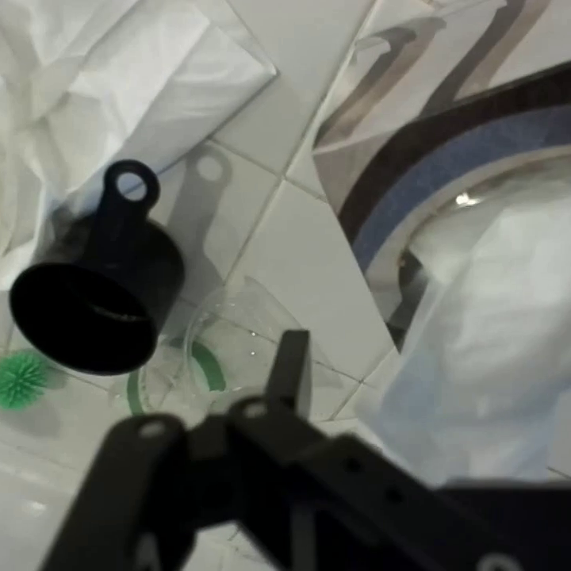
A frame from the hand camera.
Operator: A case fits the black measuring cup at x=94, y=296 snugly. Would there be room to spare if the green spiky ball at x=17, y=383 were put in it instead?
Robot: yes
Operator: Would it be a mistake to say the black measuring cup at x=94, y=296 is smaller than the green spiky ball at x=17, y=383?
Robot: yes
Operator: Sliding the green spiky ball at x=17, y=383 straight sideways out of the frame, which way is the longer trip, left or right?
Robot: right
